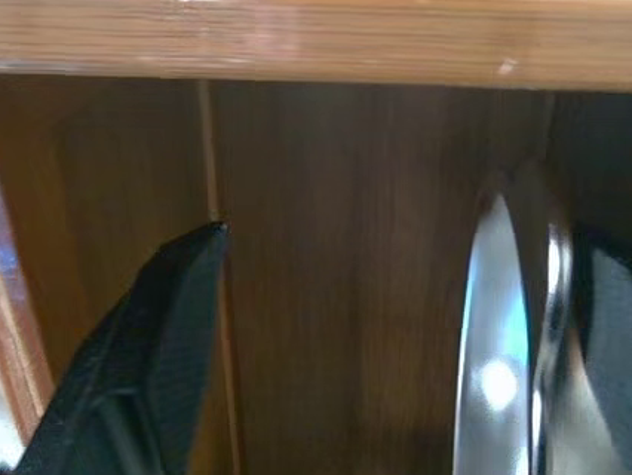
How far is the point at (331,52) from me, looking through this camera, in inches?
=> Roughly 3 in.
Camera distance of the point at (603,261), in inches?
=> 4 in.
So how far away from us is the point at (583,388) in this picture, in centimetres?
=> 11 cm.
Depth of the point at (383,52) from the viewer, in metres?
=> About 0.08 m.
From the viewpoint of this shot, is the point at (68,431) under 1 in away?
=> no
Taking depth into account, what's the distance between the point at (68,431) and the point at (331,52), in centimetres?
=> approx 6 cm
